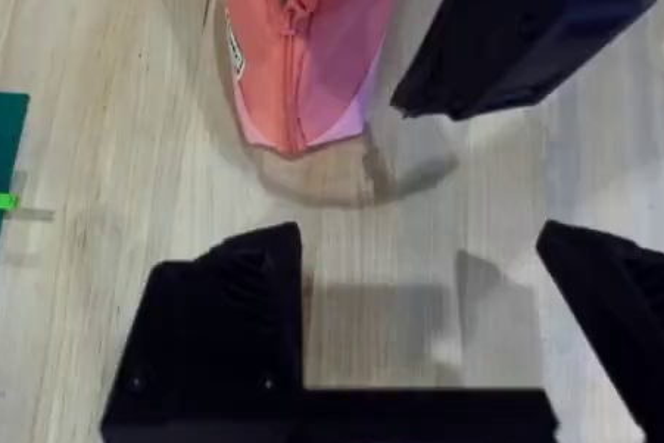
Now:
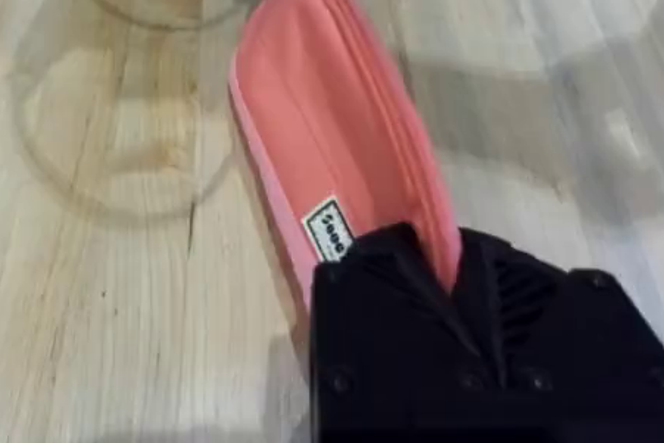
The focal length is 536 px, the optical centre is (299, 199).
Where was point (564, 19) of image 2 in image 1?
out of view
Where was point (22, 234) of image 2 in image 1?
[85, 8]
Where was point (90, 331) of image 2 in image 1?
[130, 80]
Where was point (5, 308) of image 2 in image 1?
[73, 59]
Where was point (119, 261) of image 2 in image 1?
[152, 33]
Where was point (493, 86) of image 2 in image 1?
out of view
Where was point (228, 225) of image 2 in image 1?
hidden
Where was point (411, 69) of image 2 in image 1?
out of view
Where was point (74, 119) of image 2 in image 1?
out of view
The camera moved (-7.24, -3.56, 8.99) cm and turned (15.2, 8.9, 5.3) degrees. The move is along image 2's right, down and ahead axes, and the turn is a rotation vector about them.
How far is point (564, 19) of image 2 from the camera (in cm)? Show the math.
In image 1: out of view, so can't triangulate
Depth by eye ≈ 38.7 cm
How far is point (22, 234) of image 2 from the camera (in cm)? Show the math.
In image 1: (85, 8)
Lens distortion: small
With the camera's turn undone = (85, 8) rotated by (-15.2, -8.9, -5.3) degrees = (-15, 174)
Disparity in y = 174 − 234 = -60 px
Pixels from centre = 174 − 199 = -25 px
Depth = (focal length × move down − pixels from centre × move ahead) / disparity = (536 × (-3.56) − (-25) × 8.99) / (-60) = (-1908.16 − (-224.75)) / (-60) = -1683.41 / (-60) = 28.1 cm
